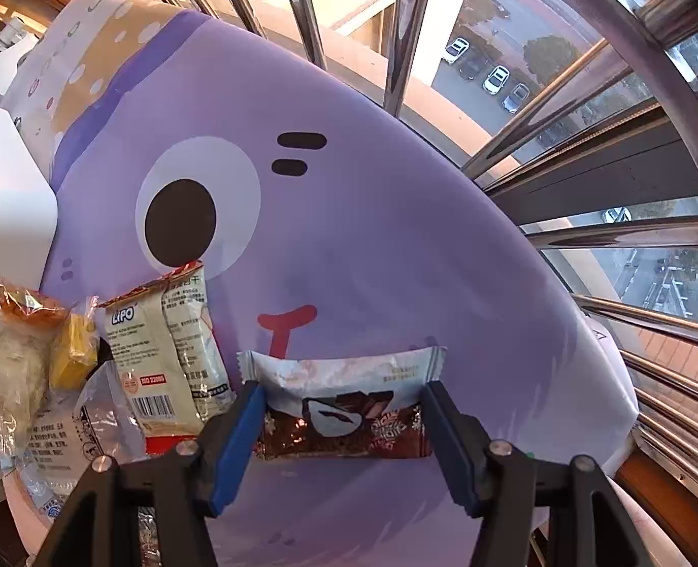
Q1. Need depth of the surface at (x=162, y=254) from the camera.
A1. ~124 mm

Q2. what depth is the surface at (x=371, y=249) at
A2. ~120 mm

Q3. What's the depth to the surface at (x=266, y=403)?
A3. ~114 mm

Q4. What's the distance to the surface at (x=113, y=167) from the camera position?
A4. ~122 mm

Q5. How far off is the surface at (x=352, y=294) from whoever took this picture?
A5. ~122 mm

